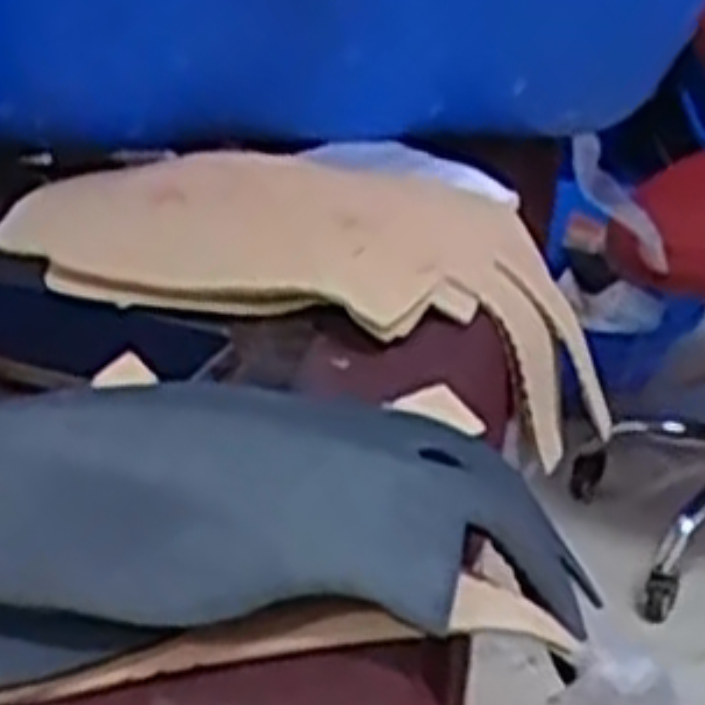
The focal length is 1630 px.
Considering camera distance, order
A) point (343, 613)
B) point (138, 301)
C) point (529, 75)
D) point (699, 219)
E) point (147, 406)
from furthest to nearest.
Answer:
1. point (699, 219)
2. point (529, 75)
3. point (138, 301)
4. point (147, 406)
5. point (343, 613)

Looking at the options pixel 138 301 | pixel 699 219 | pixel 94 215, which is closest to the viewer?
pixel 138 301

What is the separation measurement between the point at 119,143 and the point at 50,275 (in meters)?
0.182

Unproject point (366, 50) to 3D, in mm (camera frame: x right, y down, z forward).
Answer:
(8, -168, 929)

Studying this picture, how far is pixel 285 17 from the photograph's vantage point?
917 millimetres

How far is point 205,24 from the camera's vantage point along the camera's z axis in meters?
0.924

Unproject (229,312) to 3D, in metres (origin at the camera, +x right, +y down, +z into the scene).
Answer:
(-0.060, -0.019, 0.799)

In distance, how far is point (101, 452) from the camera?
0.604 metres

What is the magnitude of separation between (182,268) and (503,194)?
202 mm

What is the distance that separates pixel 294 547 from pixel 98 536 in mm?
70

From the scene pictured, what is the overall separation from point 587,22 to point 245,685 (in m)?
0.580

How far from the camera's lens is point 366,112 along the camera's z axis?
3.204ft

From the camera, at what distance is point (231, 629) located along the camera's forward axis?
1.849 ft

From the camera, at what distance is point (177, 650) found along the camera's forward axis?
1.835 feet

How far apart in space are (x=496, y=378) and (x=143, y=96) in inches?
10.92

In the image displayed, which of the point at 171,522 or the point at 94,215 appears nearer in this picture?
the point at 171,522

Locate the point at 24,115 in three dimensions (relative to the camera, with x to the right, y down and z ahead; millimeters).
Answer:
(-185, -133, 942)

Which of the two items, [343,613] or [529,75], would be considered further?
[529,75]

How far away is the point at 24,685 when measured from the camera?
543mm

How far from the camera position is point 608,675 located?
23.94 inches

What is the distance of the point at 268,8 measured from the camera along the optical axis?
91.8 cm

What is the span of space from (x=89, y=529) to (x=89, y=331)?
0.228 m

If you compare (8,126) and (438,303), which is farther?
(8,126)
